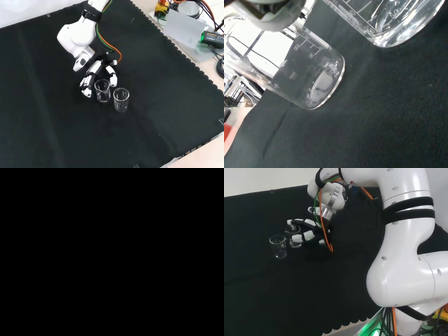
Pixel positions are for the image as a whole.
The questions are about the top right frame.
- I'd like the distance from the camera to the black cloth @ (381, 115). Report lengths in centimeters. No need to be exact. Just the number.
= 12
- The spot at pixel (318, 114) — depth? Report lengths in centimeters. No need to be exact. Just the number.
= 18
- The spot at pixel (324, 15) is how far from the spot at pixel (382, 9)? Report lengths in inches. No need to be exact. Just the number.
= 11
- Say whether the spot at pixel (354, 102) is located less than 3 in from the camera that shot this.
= No
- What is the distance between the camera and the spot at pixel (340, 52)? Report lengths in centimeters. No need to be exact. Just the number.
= 22
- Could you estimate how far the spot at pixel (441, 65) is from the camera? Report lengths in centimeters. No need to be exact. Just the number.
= 10
